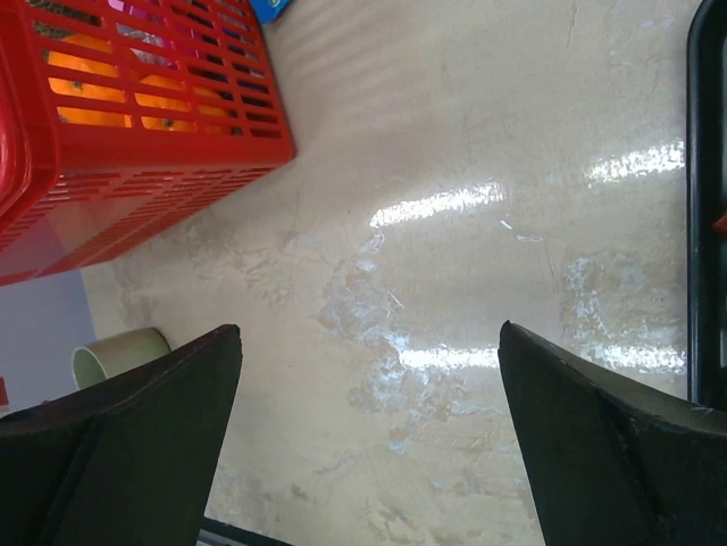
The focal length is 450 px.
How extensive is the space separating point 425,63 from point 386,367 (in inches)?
9.98

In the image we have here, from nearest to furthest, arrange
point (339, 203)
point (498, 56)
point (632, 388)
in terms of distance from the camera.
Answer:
point (632, 388), point (498, 56), point (339, 203)

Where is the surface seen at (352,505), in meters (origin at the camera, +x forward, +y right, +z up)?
(0.456, -0.020, -0.231)

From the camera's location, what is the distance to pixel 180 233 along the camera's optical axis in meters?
0.54

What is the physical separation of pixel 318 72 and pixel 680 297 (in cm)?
32.8

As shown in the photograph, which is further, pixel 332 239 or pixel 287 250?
pixel 287 250

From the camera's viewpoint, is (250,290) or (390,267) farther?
(250,290)

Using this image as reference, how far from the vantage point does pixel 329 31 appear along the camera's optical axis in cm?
37.8

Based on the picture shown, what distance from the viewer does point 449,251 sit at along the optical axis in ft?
1.15

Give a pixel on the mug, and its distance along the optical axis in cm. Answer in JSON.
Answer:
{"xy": [122, 349], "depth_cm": 55.4}

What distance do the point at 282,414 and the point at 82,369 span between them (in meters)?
0.29

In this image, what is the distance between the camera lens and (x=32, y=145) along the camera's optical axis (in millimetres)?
209

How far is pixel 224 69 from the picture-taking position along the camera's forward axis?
1.158ft

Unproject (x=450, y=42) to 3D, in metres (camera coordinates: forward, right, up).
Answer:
(0.323, 0.057, 0.173)

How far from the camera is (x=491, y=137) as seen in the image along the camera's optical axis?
0.32 metres

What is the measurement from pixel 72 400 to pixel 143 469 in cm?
1.9

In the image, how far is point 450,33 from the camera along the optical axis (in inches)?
12.68

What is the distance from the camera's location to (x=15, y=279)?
19.78 inches
